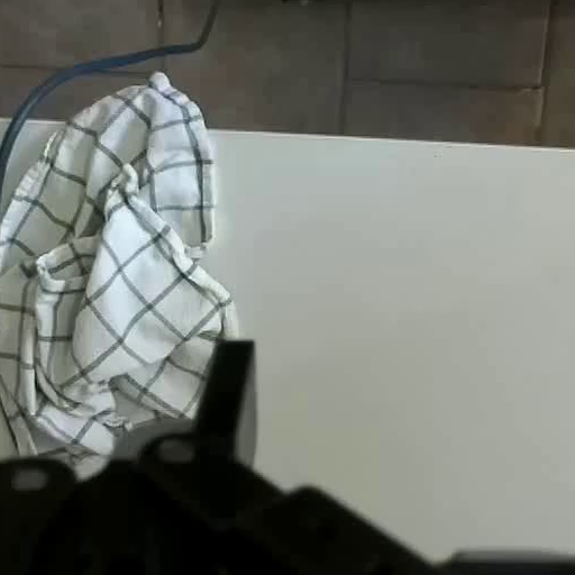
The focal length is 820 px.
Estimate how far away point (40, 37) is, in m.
1.371
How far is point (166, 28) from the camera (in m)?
1.325
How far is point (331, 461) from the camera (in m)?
0.675
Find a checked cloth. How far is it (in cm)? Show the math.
Pixel: (106, 294)
Opposite edges: (77, 112), (127, 437)
Size in the image = √((127 − 77)² + (437 − 112)²) = 329 px
Physical size ≈ 26.5 cm
Depth = focal length × physical size / size in the image = 820 × 26.5 / 329 = 66.0 cm
